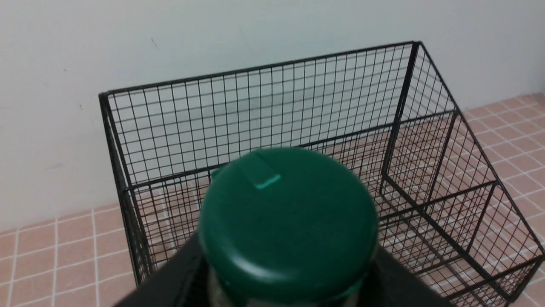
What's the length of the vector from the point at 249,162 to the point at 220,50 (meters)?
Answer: Estimated: 0.424 m.
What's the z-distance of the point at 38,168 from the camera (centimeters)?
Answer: I'd estimate 48.4 cm.
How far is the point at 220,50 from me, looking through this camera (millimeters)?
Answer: Maybe 483 mm.
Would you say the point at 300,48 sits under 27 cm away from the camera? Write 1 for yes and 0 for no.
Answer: 0
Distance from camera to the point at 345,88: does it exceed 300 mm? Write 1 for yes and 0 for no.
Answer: 1
